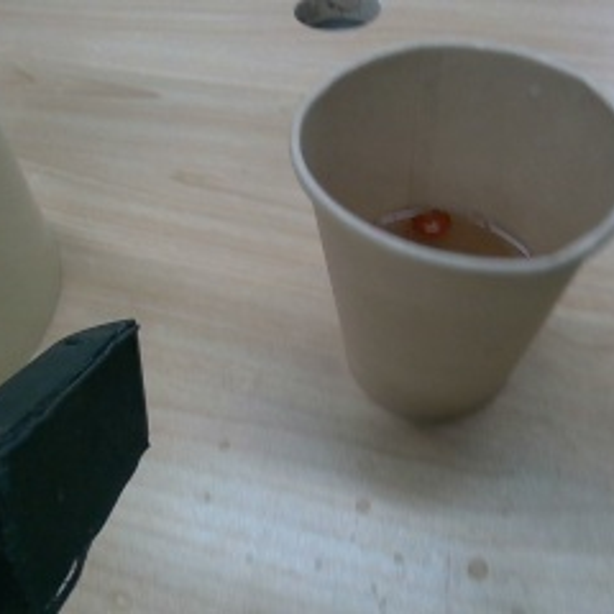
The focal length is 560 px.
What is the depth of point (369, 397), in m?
0.171
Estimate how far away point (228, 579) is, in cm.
14.2
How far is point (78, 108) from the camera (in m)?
0.268
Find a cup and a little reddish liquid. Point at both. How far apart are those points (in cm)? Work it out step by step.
Cup: pixel (448, 126), depth ≈ 15.4 cm
Little reddish liquid: pixel (443, 228), depth ≈ 16.8 cm
Difference across the image ≈ 2.7 cm
Depth difference = 16.8 - 15.4 = 1.4 cm
Distance = sqrt(difference across the image^2 + depth difference^2) = sqrt(2.7^2 + 1.4^2) = 3.0 cm
